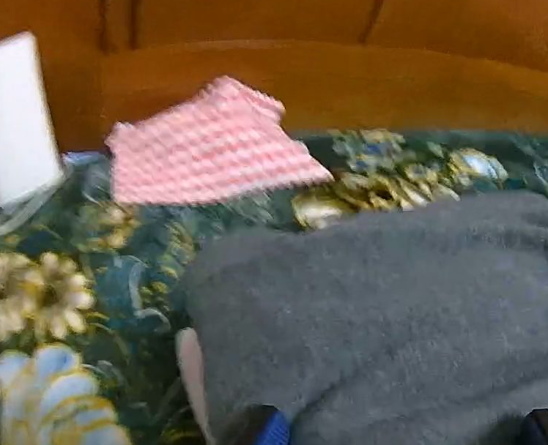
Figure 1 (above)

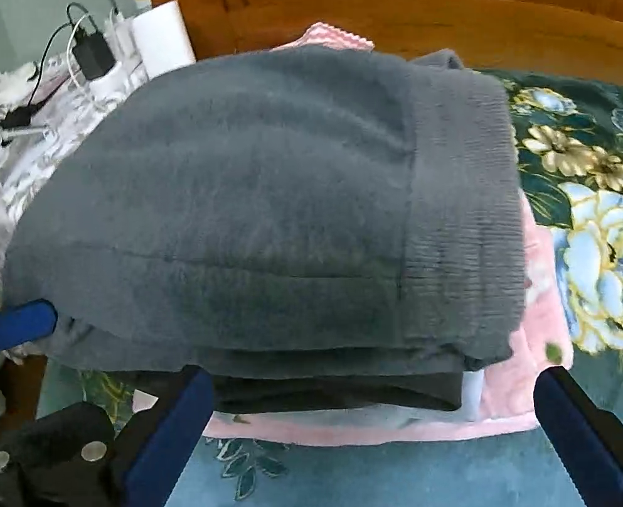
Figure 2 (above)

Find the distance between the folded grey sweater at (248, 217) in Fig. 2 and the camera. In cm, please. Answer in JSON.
{"estimate_cm": 12.8}

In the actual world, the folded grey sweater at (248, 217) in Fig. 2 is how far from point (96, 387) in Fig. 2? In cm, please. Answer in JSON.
{"estimate_cm": 29.1}

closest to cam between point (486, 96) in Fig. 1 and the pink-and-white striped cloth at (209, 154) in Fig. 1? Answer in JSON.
{"estimate": "pink-and-white striped cloth at (209, 154) in Fig. 1"}

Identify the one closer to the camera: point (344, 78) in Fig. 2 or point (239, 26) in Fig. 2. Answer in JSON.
{"estimate": "point (344, 78) in Fig. 2"}

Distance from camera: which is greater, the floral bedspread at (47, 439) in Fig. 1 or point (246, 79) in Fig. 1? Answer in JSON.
{"estimate": "point (246, 79) in Fig. 1"}

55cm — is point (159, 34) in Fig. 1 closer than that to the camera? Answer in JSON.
{"estimate": true}

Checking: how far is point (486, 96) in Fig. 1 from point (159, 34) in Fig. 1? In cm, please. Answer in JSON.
{"estimate_cm": 47.9}

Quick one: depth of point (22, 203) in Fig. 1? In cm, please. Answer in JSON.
{"estimate_cm": 41.8}

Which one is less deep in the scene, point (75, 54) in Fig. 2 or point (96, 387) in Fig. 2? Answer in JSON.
{"estimate": "point (96, 387) in Fig. 2"}

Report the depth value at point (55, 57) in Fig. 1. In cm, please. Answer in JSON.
{"estimate_cm": 40.8}

